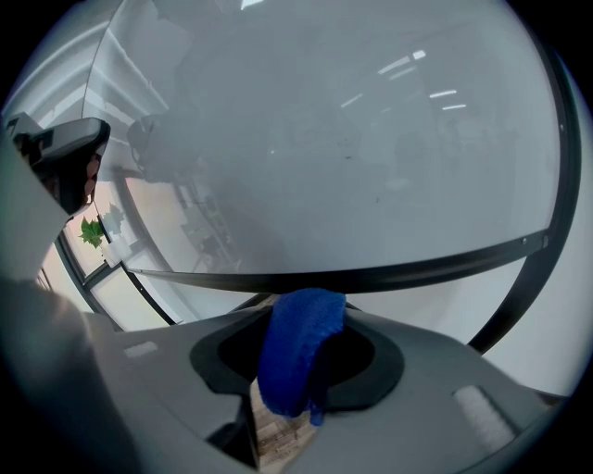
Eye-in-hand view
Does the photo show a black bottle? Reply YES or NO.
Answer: NO
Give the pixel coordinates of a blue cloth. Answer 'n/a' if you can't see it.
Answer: (298, 347)
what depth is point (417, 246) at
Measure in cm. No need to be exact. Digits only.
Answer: 6
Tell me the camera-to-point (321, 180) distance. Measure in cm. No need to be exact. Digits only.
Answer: 7
